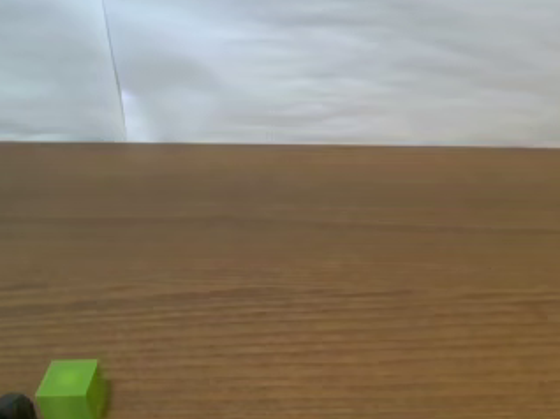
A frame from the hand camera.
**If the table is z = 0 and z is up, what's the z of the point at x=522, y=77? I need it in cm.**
about 7.5cm

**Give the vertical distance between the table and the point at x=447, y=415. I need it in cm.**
about 0.0cm

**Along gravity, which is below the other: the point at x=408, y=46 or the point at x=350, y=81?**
the point at x=350, y=81

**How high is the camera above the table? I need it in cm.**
about 25.0cm

